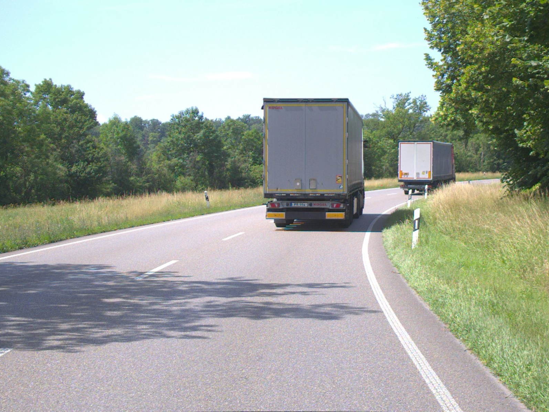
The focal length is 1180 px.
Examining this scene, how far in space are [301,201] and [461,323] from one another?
22.2m

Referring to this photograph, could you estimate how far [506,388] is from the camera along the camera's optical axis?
29.0ft

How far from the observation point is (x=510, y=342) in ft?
33.5

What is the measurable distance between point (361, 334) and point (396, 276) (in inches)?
286

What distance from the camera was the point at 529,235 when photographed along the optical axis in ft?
72.6

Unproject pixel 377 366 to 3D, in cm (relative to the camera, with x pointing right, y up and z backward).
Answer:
(86, -133, -981)

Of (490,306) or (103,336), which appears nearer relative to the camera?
(103,336)

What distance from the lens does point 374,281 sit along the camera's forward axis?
18192mm

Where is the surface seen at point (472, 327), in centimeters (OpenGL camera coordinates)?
(193, -117, -1143)

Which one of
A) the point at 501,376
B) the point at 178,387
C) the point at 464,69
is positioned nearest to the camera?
the point at 178,387

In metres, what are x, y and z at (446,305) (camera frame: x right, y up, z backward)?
(2.05, -1.18, -14.00)

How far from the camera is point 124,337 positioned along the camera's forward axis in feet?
37.8

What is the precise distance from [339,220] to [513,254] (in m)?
13.7

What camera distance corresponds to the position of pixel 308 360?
10031 millimetres

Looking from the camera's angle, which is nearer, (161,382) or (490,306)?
(161,382)

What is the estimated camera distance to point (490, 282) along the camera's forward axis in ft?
55.1

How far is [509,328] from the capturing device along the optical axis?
36.3 feet

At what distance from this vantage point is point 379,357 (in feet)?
33.9

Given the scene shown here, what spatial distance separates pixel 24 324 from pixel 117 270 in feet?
24.4

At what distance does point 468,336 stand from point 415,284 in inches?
241

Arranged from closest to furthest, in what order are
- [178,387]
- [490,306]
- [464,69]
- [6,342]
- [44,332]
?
1. [178,387]
2. [6,342]
3. [44,332]
4. [490,306]
5. [464,69]

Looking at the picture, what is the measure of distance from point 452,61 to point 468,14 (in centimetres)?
144

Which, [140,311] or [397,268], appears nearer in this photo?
[140,311]
